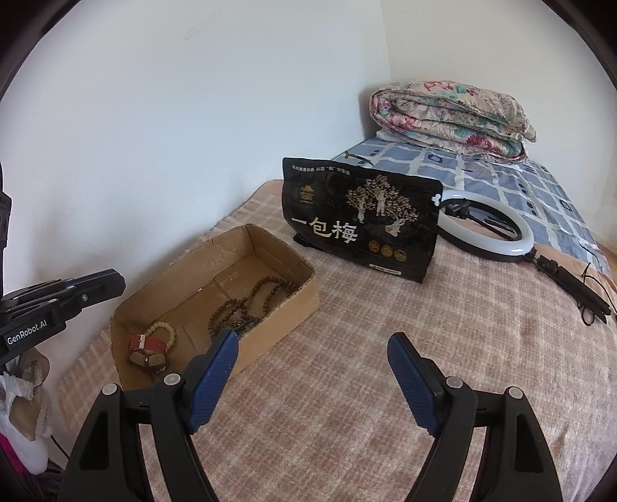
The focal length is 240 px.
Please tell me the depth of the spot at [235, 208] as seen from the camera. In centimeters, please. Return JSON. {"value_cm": 53.2}
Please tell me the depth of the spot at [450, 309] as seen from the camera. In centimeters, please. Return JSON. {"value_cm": 26.6}
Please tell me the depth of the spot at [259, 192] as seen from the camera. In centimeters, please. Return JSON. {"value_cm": 55.3}
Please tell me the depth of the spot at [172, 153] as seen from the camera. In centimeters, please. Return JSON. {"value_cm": 35.3}
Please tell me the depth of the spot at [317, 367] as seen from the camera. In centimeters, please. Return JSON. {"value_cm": 24.2}
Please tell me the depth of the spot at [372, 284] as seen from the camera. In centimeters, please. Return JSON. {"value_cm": 31.8}
